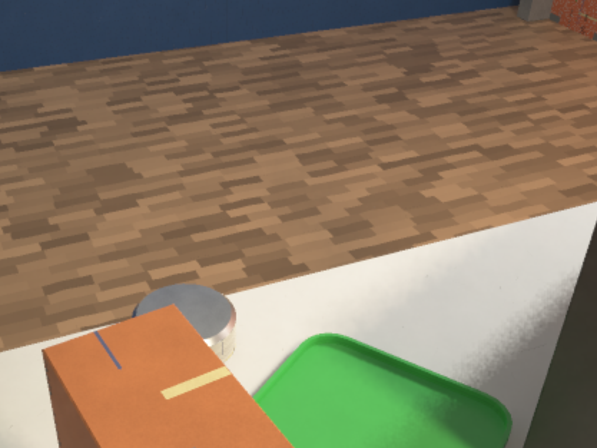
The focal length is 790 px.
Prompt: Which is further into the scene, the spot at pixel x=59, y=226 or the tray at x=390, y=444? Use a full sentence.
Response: In terms of distance to the camera, between the spot at pixel x=59, y=226 and the tray at x=390, y=444 the larger belongs to the spot at pixel x=59, y=226.

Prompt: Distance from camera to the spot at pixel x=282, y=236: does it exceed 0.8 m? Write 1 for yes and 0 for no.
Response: 1

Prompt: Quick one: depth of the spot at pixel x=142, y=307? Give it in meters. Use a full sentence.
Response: In camera coordinates, the spot at pixel x=142, y=307 has a depth of 0.6 m.

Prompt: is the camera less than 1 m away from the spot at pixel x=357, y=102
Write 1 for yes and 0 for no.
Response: 0

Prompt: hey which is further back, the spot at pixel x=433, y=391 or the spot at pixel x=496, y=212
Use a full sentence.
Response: Between the spot at pixel x=433, y=391 and the spot at pixel x=496, y=212, the more distant from the lens is the spot at pixel x=496, y=212.

